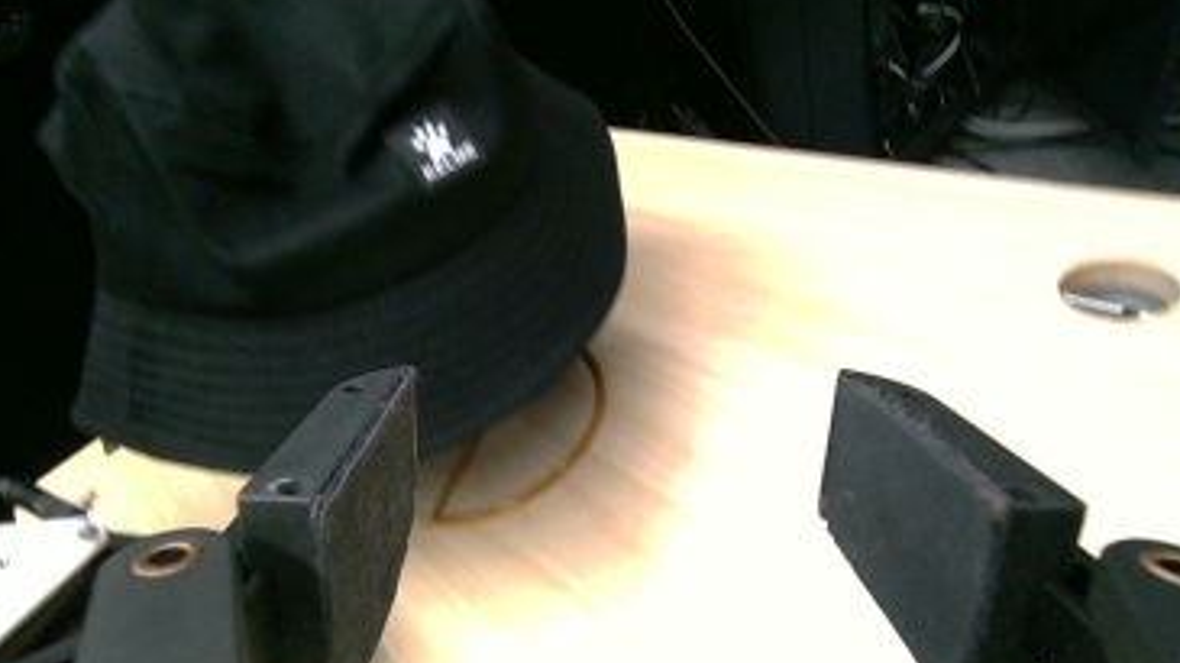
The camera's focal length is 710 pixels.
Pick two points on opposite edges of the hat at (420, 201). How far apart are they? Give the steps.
True size ≈ 23.5 cm
Edge pixels: (90, 232), (615, 184)
Size in pixels = sqrt((615 - 90)^2 + (232 - 184)^2) = 527 px
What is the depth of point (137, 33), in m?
0.259
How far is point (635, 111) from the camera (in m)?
1.580
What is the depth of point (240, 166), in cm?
26.7
